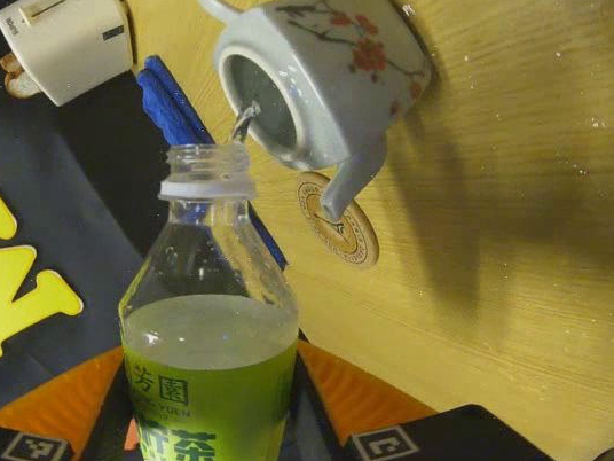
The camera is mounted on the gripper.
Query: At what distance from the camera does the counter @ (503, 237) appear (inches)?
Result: About 6.3 in
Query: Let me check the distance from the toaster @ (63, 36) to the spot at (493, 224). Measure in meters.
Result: About 0.424 m
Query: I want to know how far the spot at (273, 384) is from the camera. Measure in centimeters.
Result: About 10.4 cm
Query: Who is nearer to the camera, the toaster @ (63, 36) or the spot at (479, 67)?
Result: The spot at (479, 67)
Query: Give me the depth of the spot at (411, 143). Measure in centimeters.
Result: About 17.0 cm
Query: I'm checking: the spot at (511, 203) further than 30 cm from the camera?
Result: No
